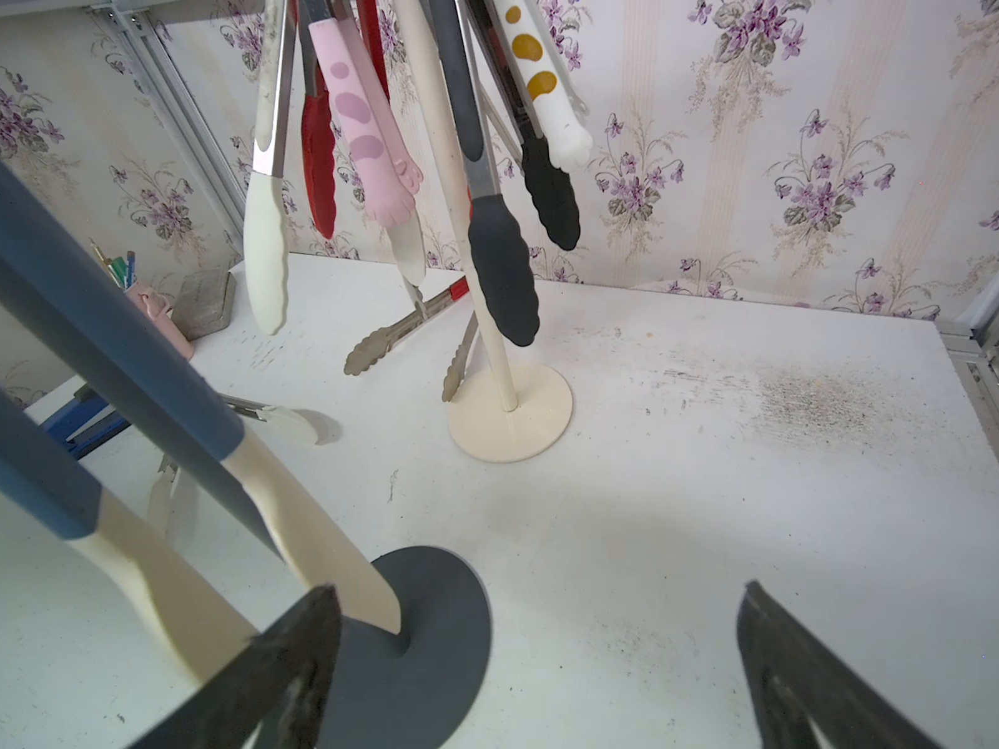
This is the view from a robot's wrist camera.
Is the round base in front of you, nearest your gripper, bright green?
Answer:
No, it's dark grey.
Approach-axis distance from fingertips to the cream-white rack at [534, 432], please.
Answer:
30.4 cm
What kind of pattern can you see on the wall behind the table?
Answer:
Purple flowers and pale pink stripes
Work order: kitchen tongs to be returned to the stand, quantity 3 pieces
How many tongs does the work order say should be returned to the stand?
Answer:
3 pieces
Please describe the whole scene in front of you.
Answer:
You are looking at a scuffed white tabletop against floral wallpaper, with your dark gripper fingers at the bottom edge. Tongs in several colours hang around a cream stand, and a few more lie on the table. Blue tongs with cream tips are close to you on the left, by a dark round base.
